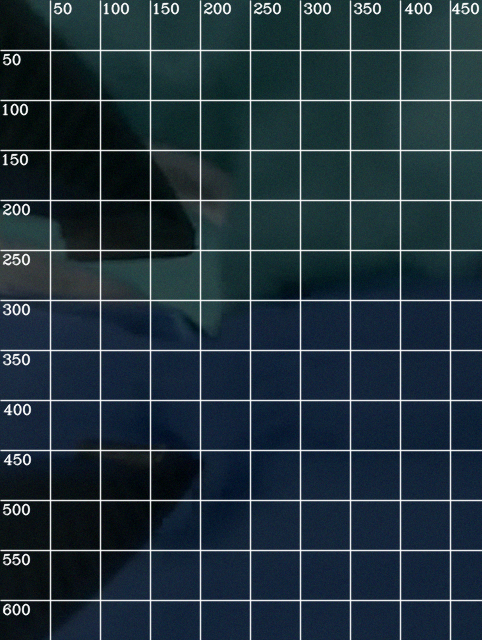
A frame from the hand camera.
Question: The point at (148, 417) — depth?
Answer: 157 mm

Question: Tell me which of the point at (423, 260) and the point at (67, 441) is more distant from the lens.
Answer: the point at (67, 441)

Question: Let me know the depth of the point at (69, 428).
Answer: 168 mm

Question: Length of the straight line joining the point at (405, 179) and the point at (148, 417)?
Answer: 65 mm

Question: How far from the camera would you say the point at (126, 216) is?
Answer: 118 mm

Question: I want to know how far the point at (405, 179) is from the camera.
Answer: 129 mm

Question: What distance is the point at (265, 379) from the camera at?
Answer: 145 mm

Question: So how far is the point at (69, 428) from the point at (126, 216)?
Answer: 64 mm

